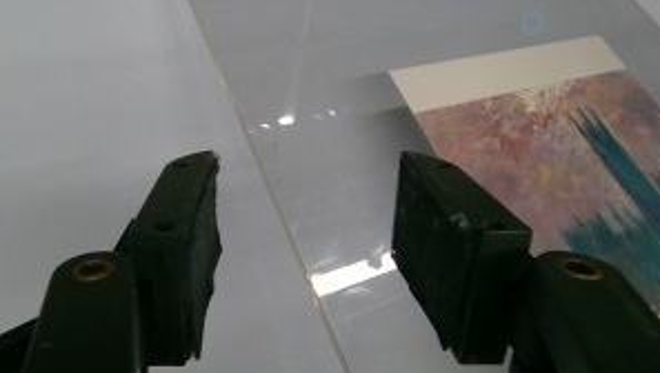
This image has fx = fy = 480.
<question>Let me know whether point (552, 209) is farther from the camera than 8 cm.</question>
<answer>yes</answer>
<question>Let me know whether point (254, 200) is farther from the camera than 9.3 cm.</question>
<answer>yes</answer>
<question>Let me know whether point (172, 187) is farther from the camera than 20 cm.</question>
<answer>no</answer>
<question>Let me know whether point (207, 347) is farther from the camera than 7 cm.</question>
<answer>yes</answer>
